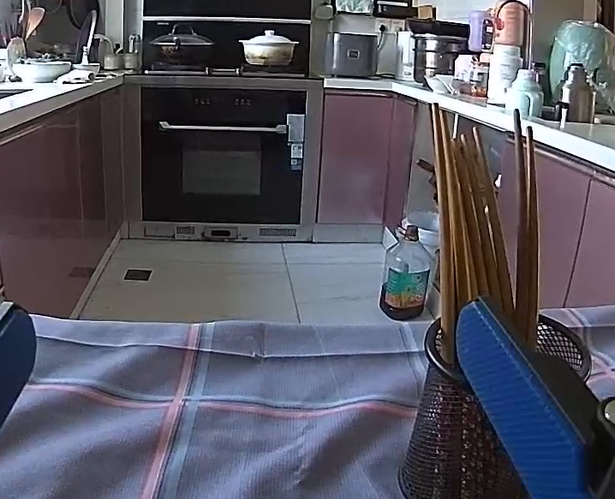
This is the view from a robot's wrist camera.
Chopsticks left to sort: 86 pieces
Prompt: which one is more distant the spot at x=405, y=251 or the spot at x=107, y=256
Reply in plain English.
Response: Comparing how far the spot at x=405, y=251 and the spot at x=107, y=256 are from the camera, the farther is the spot at x=107, y=256.

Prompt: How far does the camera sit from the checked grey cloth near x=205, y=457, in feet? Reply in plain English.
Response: The checked grey cloth near x=205, y=457 lies at roughly 1.0 feet from the camera.

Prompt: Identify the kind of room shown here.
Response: A kitchen.

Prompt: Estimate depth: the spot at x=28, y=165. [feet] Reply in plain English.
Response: The distance from the camera to the spot at x=28, y=165 is 3.7 feet.

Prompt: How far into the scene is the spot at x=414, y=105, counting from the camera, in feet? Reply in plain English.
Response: The spot at x=414, y=105 has a depth from the camera of 7.1 feet.

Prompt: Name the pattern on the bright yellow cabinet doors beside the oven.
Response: The cabinet doors are plain pinkish-purple, not yellow.

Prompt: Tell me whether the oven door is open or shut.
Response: The oven door is shut.

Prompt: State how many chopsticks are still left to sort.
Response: There are 86 pieces left to sort.

